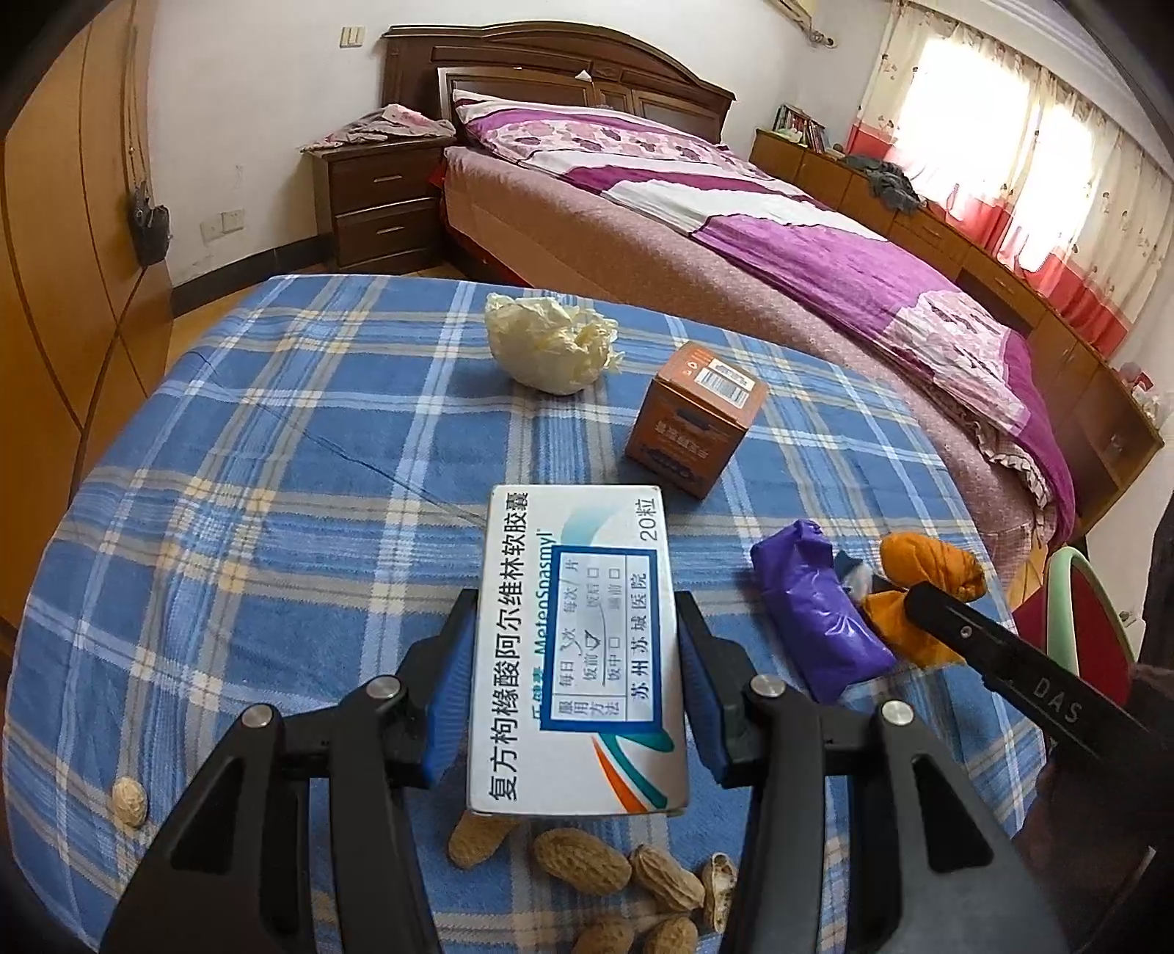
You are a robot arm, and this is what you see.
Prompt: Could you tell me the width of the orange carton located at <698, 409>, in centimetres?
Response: 4 centimetres or so.

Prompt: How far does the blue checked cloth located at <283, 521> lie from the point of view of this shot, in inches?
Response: Its depth is about 6 inches.

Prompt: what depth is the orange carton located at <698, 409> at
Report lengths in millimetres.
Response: It's 173 millimetres away.

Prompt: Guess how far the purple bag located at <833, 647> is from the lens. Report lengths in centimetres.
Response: That's 14 centimetres.

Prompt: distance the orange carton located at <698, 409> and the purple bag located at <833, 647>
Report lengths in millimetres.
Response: Estimated: 108 millimetres.

